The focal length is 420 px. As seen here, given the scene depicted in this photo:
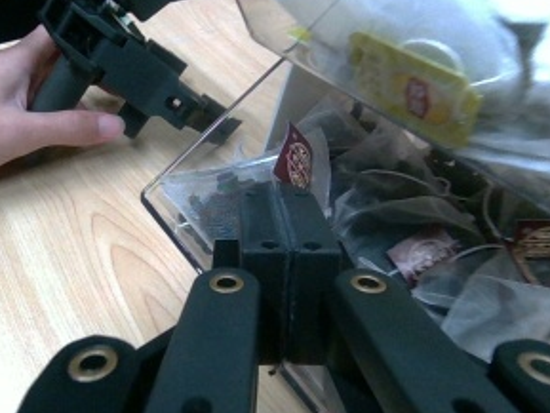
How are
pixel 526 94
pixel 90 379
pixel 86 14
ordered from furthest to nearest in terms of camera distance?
pixel 86 14 > pixel 526 94 > pixel 90 379

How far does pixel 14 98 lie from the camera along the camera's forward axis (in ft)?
0.770

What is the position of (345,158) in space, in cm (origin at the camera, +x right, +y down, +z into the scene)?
(2.7, -1.9, 16.7)

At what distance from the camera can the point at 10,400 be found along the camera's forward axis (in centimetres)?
17.2

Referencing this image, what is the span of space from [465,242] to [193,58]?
319 millimetres

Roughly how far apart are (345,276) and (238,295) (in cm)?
2.1

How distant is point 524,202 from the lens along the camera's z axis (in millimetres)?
141

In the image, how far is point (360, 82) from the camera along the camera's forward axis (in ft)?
0.364

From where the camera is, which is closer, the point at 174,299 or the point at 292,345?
the point at 292,345

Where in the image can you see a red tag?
(295,158)

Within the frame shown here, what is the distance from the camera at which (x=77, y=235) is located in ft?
0.771

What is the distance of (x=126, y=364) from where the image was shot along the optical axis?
2.18 inches

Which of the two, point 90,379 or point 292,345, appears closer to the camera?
point 90,379

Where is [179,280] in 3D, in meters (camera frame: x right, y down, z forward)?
(-0.053, 0.041, 0.223)

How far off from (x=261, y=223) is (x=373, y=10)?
0.052m

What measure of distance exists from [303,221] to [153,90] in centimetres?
17.9

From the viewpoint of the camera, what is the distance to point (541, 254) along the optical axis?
0.475ft

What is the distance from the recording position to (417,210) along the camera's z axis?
5.70 inches
